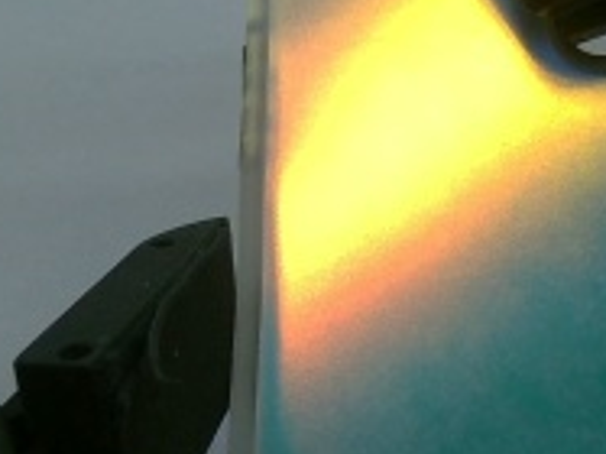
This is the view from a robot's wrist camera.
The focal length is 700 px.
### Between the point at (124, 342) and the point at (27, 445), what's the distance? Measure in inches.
Somewhere around 0.5 in.

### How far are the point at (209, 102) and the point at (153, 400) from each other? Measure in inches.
Somewhere around 8.6 in.

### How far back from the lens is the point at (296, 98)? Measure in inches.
The depth is 4.0 in.

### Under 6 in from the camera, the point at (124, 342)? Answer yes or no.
Yes

